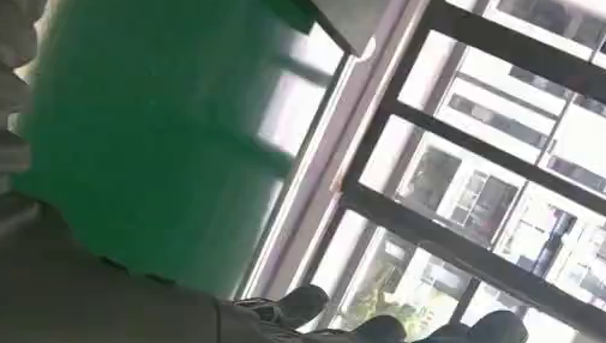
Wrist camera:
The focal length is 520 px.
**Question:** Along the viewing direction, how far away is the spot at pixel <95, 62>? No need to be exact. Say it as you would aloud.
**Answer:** forty-eight centimetres

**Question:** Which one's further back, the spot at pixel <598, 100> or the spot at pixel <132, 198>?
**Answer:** the spot at pixel <598, 100>

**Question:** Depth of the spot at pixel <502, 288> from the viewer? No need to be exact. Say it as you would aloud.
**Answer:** two hundred sixty-nine centimetres

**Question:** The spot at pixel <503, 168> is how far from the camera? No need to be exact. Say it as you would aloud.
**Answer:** two hundred seventy-eight centimetres

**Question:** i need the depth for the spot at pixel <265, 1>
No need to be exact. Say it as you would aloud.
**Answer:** sixty-four centimetres

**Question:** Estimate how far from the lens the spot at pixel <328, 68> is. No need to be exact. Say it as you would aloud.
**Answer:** eighty-six centimetres

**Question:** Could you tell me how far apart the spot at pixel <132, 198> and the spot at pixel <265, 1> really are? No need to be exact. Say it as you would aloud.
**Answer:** twenty-eight centimetres

